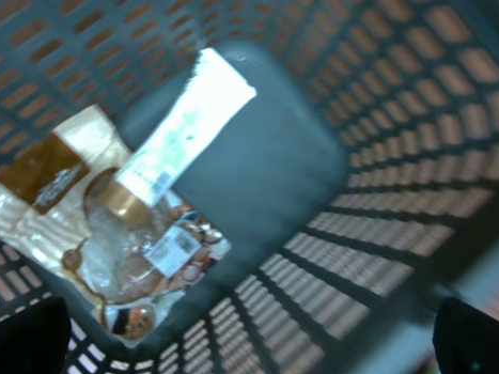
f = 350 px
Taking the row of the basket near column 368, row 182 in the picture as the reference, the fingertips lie below it.
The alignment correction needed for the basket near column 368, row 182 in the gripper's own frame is 129 mm right and 80 mm down.
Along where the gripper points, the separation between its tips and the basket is 267 mm.
